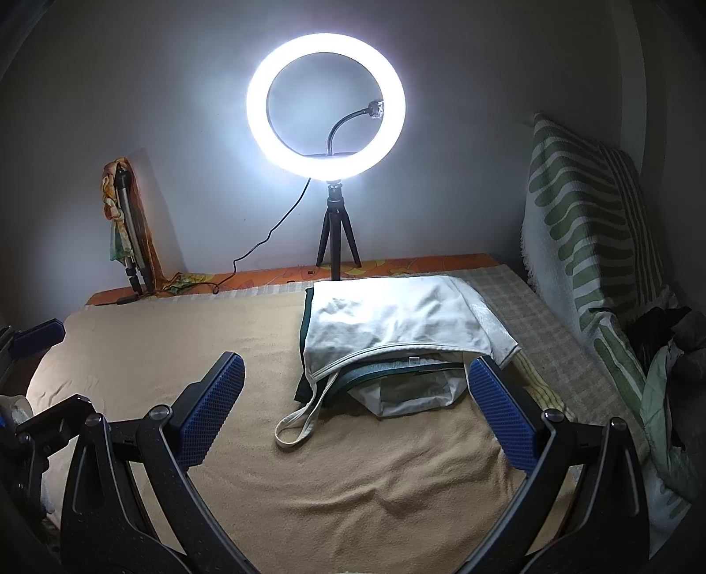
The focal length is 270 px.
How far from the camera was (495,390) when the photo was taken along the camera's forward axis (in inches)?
3.44

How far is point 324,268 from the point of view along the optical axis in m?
0.63

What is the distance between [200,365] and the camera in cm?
34.6

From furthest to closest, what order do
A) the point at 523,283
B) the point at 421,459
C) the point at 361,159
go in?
the point at 523,283 > the point at 361,159 > the point at 421,459

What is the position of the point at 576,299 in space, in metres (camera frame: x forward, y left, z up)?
(0.452, -0.489, -0.042)

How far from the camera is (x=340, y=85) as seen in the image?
479mm

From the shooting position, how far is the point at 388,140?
0.41 metres

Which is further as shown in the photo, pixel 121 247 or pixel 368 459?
pixel 121 247

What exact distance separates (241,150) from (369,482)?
65.1 cm

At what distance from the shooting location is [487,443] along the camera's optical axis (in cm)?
25.5

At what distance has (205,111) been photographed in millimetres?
460

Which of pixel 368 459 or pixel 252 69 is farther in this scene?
pixel 252 69

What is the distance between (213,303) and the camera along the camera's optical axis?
47.1 cm

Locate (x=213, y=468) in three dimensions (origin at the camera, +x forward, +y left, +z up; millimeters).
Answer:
(220, 157, -210)

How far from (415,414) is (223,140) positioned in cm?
64.3

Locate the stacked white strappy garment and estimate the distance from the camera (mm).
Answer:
[388,327], 353 mm

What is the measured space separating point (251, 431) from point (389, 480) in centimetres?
16.6

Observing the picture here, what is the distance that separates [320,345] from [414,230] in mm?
438
